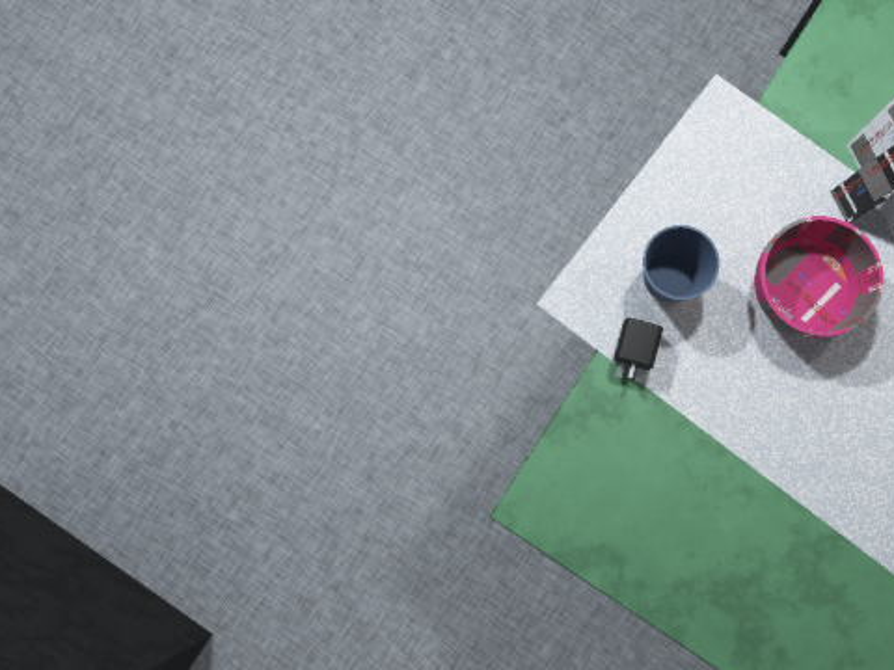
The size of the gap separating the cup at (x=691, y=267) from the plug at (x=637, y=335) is 3.0 cm.
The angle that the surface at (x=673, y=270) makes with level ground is 0°.
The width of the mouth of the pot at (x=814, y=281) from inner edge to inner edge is 12.4 cm.
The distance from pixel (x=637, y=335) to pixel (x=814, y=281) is 22.4 cm.
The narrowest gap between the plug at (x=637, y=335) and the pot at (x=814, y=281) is 11.1 cm.
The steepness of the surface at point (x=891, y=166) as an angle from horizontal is 78°.
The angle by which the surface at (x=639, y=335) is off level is 0°.
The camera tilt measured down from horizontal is 81°.
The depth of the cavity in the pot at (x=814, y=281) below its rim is 6.4 cm.
